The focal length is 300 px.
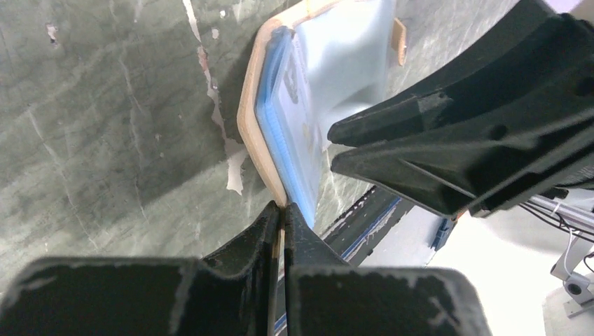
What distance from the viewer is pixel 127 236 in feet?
0.46

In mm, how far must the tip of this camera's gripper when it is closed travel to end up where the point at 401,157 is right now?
66

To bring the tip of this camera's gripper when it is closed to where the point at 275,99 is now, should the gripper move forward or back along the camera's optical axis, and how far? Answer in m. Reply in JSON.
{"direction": "back", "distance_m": 0.037}

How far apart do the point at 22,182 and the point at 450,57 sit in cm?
39.2

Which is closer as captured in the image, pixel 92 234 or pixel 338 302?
pixel 338 302

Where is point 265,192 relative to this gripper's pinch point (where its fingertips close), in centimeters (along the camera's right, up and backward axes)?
(-1.4, 0.3, -5.4)

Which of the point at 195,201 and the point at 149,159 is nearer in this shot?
the point at 149,159

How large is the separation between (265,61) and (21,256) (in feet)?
0.39

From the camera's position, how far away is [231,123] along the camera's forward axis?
15.9 centimetres

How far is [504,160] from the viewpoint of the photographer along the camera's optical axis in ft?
0.49

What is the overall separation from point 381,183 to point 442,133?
44 millimetres

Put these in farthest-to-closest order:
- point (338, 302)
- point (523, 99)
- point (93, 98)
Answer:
point (523, 99), point (93, 98), point (338, 302)

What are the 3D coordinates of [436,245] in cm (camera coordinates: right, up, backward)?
(35.3, -19.0, -75.9)

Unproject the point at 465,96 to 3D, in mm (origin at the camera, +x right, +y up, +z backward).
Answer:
(92, 40, -164)

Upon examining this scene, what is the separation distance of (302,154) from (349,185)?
0.522 feet

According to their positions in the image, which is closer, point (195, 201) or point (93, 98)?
point (93, 98)

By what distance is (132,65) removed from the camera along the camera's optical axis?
0.11 meters

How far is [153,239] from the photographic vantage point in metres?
0.15

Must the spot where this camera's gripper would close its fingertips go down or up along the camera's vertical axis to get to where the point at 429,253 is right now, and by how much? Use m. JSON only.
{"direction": "down", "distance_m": 0.199}

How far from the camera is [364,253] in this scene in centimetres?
38.9

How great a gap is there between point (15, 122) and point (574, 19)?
22.5 centimetres

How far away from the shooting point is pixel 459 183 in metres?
0.16

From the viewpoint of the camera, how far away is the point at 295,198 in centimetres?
14.2

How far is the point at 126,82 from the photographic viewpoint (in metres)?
0.12

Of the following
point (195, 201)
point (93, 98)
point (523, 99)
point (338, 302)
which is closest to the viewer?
point (338, 302)

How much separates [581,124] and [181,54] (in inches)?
6.52

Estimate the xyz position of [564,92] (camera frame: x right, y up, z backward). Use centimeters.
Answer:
(10.8, 3.1, -12.0)
